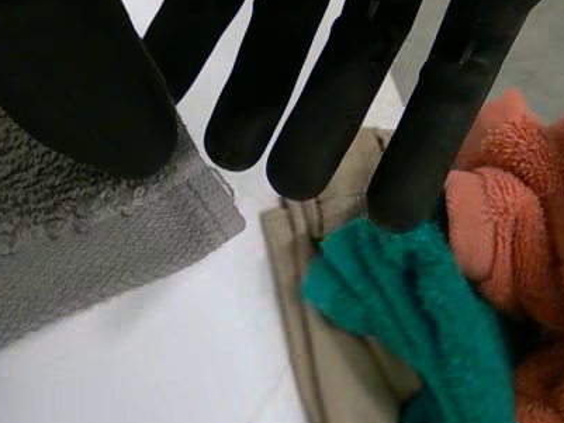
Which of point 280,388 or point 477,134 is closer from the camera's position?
point 477,134

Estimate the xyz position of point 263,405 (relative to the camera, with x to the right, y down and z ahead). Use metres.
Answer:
(-0.009, 0.091, 0.260)

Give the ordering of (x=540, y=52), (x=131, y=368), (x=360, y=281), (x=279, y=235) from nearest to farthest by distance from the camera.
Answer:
(x=131, y=368), (x=360, y=281), (x=279, y=235), (x=540, y=52)

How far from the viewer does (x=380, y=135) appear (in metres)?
0.31

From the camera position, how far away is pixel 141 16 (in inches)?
9.99

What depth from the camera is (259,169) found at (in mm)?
307

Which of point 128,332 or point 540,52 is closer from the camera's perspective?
point 128,332

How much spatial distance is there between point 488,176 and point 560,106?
1.357 feet

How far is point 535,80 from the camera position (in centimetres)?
57.3

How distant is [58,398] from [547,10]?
21.84 inches

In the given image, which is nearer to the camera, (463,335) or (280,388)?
(463,335)

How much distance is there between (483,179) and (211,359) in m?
0.13

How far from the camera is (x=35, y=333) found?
0.17 metres

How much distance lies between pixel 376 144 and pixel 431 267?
0.10 m

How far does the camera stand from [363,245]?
23.8cm

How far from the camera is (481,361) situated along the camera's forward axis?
22.5cm

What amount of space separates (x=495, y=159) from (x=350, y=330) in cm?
10.5

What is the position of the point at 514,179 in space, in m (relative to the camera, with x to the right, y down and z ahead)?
(0.087, -0.012, 0.218)

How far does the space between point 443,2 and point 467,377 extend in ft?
1.49

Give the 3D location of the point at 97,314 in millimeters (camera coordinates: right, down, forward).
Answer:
(-65, 37, 192)

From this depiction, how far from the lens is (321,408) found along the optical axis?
0.28m

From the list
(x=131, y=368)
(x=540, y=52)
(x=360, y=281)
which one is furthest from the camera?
(x=540, y=52)

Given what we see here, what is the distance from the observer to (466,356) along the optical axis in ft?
0.74
